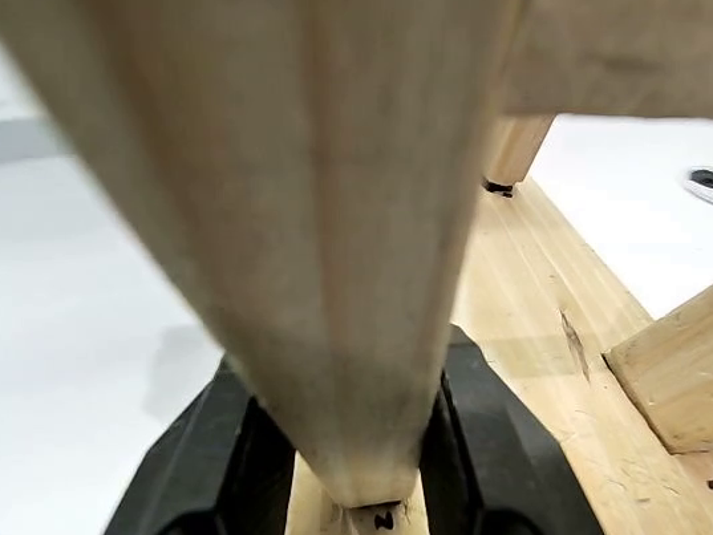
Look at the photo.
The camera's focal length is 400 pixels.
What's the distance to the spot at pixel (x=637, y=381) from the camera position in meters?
0.145 m
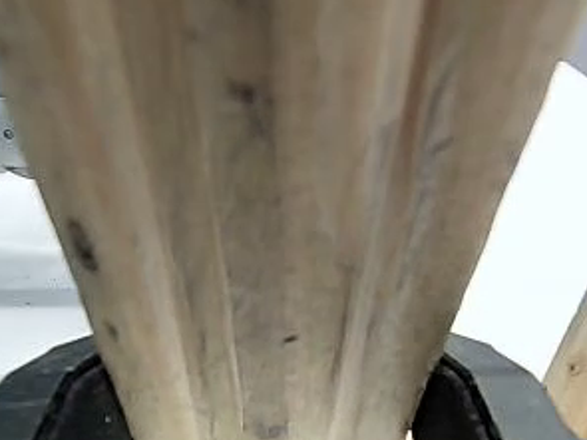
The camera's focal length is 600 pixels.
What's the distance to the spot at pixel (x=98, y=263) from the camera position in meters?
0.063 m
